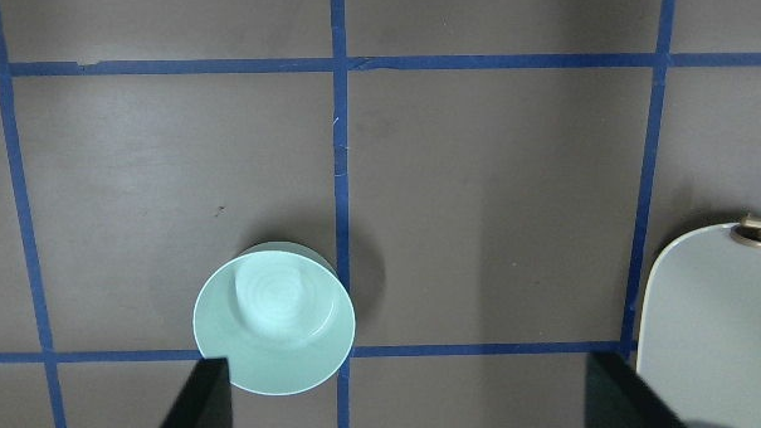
Prompt: How far is it, along the gripper's heading, from the fingertips to the mint-green bowl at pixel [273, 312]?
Response: 30.6 centimetres

Prompt: Align with the mint-green bowl: left or right?
Response: left

